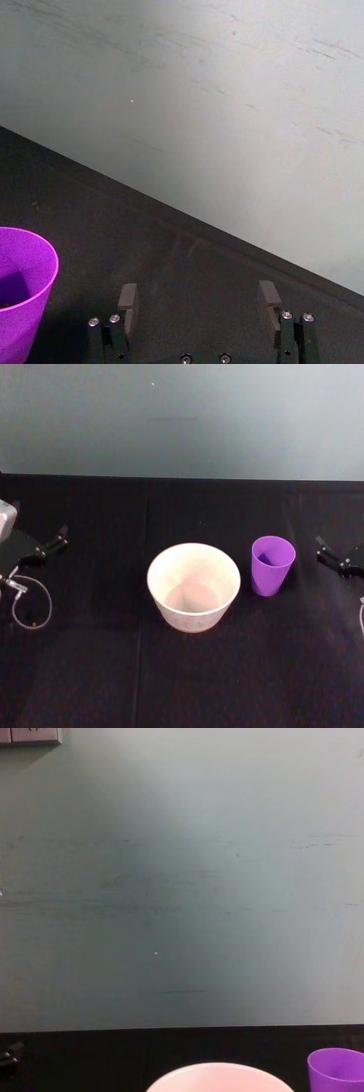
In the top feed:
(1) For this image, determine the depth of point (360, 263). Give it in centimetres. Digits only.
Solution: 68.3
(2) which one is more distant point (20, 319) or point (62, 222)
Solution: point (62, 222)
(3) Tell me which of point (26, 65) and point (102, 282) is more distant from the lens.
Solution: point (26, 65)
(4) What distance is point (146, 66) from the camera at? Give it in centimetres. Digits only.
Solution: 66.5
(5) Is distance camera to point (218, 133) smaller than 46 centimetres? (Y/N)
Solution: N
